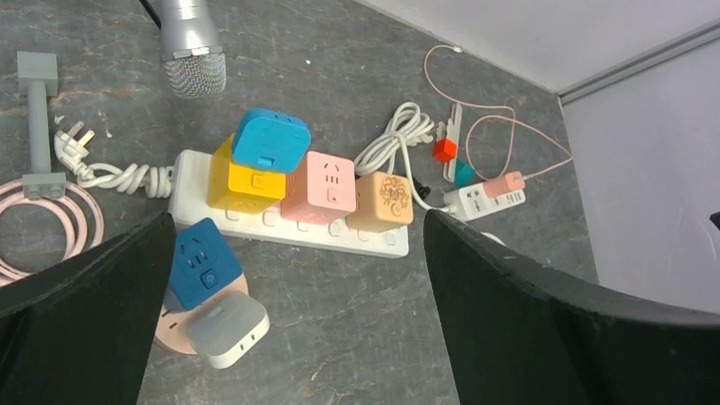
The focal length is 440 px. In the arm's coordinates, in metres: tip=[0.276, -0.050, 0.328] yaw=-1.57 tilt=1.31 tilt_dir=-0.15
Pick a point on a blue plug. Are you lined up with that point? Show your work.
Blue plug: at (270, 144)
Going straight down, the gripper lands at: (136, 299)
Error right in the image ~ 0.078 m
Error up in the image ~ 0.126 m
Image right, in the arm's axes = (cos(yaw), sin(yaw)) = (cos(-1.57), sin(-1.57)) = (0.001, -1.000)
Image up, in the arm's axes = (-sin(yaw), cos(yaw)) = (1.000, 0.001)
Move = error right * image right + error up * image up = 0.078 * (0.001, -1.000) + 0.126 * (1.000, 0.001) = (0.126, -0.078) m
New position = tip + move = (0.276, -0.050) + (0.126, -0.078) = (0.402, -0.128) m
Distance to move = sqrt(0.126**2 + (-0.078)**2) = 0.148 m
Lined up (within 0.02 m)? 0.148 >= 0.02, so no
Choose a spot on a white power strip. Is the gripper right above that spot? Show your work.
White power strip: at (265, 227)
Going straight down, the gripper lands at: (136, 299)
Error right in the image ~ 0.116 m
Error up in the image ~ 0.076 m
Image right, in the arm's axes = (cos(yaw), sin(yaw)) = (cos(-1.57), sin(-1.57)) = (0.001, -1.000)
Image up, in the arm's axes = (-sin(yaw), cos(yaw)) = (1.000, 0.001)
Move = error right * image right + error up * image up = 0.116 * (0.001, -1.000) + 0.076 * (1.000, 0.001) = (0.076, -0.116) m
New position = tip + move = (0.276, -0.050) + (0.076, -0.116) = (0.352, -0.166) m
Distance to move = sqrt(0.076**2 + (-0.116)**2) = 0.139 m
Lined up (within 0.02 m)? 0.139 >= 0.02, so no
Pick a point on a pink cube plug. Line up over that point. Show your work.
Pink cube plug: at (318, 201)
Going straight down, the gripper lands at: (136, 299)
Error right in the image ~ 0.147 m
Error up in the image ~ 0.092 m
Image right, in the arm's axes = (cos(yaw), sin(yaw)) = (cos(-1.57), sin(-1.57)) = (0.001, -1.000)
Image up, in the arm's axes = (-sin(yaw), cos(yaw)) = (1.000, 0.001)
Move = error right * image right + error up * image up = 0.147 * (0.001, -1.000) + 0.092 * (1.000, 0.001) = (0.092, -0.147) m
New position = tip + move = (0.276, -0.050) + (0.092, -0.147) = (0.368, -0.197) m
Distance to move = sqrt(0.092**2 + (-0.147)**2) = 0.173 m
Already lined up (within 0.02 m)? 0.173 >= 0.02, so no
